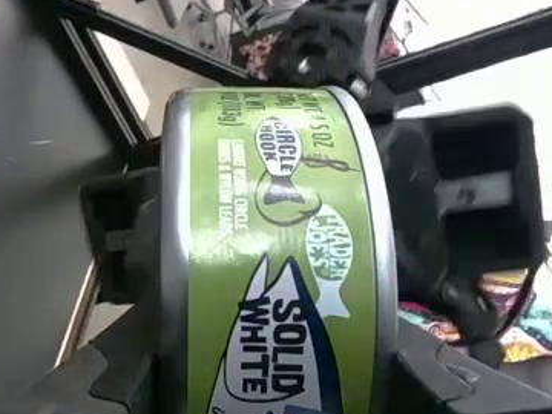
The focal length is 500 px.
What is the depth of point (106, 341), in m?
0.075
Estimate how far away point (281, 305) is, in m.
0.073
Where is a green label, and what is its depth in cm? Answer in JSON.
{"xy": [281, 292], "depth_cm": 7.3}
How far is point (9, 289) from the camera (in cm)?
39.9
